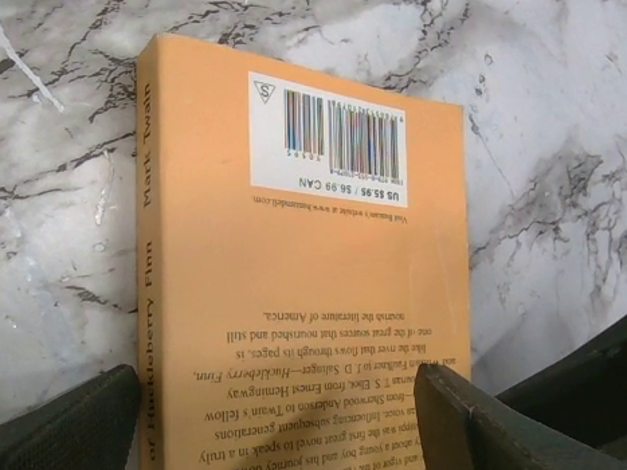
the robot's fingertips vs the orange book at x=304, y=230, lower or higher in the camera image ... lower
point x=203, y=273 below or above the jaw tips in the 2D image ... above
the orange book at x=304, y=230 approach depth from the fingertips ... 40 millimeters
